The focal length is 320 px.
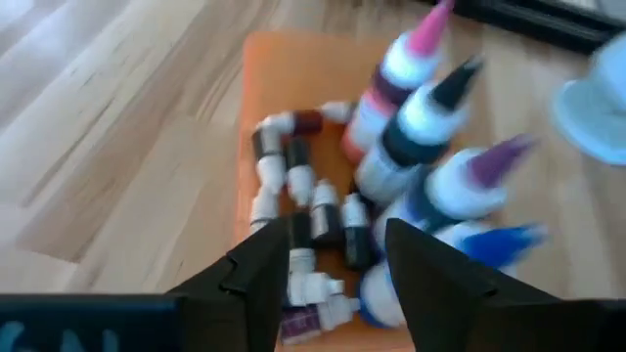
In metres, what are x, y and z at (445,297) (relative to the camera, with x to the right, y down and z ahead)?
(0.029, 0.026, 0.070)

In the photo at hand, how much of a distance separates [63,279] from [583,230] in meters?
0.354

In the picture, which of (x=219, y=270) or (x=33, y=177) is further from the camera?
(x=33, y=177)

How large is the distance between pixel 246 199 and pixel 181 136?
0.068 m

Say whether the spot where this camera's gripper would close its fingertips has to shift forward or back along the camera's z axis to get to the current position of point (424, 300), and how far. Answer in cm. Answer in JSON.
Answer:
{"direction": "back", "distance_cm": 3.0}

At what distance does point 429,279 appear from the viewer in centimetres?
7.6

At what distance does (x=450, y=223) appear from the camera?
0.447 ft

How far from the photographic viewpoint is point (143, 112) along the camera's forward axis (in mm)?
229

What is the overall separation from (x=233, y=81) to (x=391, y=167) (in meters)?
0.154

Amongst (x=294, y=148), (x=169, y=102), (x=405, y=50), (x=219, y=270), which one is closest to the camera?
(x=219, y=270)

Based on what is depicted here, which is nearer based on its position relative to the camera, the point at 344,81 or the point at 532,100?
the point at 344,81

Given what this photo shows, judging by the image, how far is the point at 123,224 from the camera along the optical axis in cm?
18.7

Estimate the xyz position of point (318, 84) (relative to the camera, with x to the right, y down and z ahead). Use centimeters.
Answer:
(0.3, -8.2, 27.5)

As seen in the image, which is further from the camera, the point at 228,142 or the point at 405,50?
the point at 228,142

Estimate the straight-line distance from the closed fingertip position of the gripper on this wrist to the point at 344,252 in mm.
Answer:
91

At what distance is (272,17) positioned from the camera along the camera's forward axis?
313 millimetres

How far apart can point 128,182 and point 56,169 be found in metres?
0.044

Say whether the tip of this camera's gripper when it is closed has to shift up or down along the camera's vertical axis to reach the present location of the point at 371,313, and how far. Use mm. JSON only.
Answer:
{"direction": "down", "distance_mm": 54}

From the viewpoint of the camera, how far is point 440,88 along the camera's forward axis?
0.501 ft

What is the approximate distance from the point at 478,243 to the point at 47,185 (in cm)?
23.4

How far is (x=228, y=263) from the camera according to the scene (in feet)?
0.231

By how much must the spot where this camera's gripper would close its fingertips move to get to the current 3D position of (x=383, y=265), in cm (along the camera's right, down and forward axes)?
(2.6, 2.7, 5.9)

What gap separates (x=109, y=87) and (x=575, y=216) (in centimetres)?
37.7

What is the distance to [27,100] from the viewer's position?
0.713 feet

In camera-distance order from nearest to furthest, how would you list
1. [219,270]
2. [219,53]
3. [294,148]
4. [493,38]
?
[219,270]
[294,148]
[219,53]
[493,38]

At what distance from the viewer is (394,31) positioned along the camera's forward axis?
0.338m

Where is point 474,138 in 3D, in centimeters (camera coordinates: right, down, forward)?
(14.0, -3.6, 27.6)
